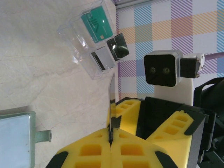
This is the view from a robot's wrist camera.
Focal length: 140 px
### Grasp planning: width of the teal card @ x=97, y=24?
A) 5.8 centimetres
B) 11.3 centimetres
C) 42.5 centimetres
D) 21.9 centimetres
A

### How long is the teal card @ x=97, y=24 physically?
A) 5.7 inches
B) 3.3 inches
B

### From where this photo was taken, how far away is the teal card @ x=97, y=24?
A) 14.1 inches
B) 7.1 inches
A

